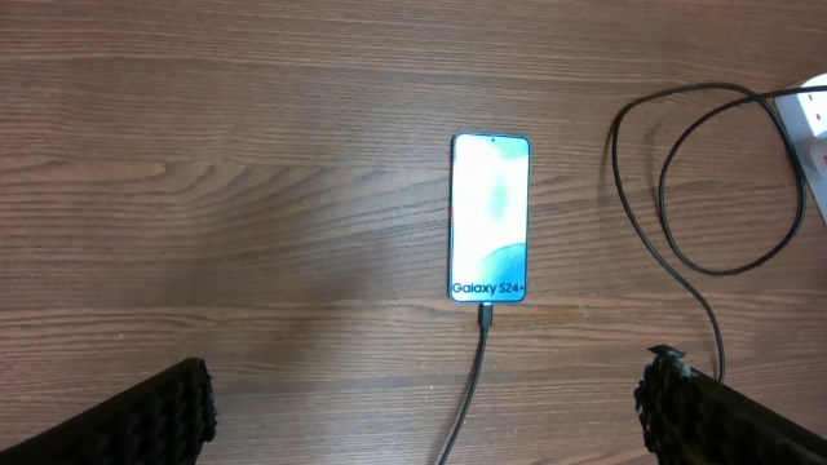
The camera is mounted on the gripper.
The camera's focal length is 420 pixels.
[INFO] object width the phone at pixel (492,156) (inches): 2.9
